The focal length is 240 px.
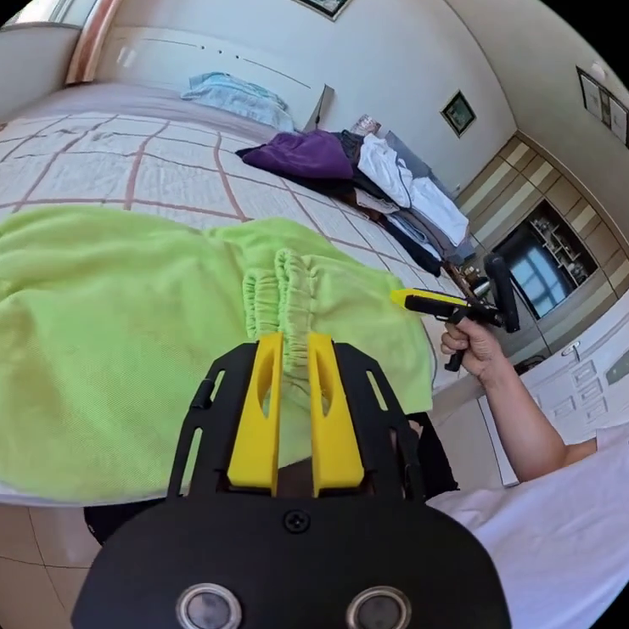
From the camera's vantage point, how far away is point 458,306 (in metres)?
0.312

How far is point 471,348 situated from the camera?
321 mm

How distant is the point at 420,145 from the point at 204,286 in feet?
11.799

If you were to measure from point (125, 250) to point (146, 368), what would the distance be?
0.415ft

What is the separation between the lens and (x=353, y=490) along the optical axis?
5.7 centimetres

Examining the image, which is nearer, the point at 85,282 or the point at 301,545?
the point at 301,545

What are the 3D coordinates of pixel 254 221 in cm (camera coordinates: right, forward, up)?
(-8.8, 33.9, 14.1)

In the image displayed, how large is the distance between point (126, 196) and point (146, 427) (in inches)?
13.79

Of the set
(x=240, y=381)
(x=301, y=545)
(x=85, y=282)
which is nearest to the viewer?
(x=301, y=545)

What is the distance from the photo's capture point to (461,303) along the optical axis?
0.313 metres

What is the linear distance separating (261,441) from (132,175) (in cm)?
49.5

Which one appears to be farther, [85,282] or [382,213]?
[382,213]

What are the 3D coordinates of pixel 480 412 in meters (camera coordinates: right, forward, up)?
(1.815, 2.080, -0.973)

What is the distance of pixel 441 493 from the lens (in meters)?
0.381

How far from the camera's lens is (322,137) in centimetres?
74.3

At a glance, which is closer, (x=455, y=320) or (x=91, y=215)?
(x=91, y=215)

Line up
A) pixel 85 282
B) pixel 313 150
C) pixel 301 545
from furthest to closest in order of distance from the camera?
pixel 313 150, pixel 85 282, pixel 301 545

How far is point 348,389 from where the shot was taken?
3.54 inches

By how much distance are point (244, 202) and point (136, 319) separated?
357 millimetres

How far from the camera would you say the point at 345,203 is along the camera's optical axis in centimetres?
82.4

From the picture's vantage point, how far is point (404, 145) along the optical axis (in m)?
2.384

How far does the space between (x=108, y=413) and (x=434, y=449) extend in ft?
2.084

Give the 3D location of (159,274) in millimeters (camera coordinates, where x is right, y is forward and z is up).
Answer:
(-149, 199, 42)
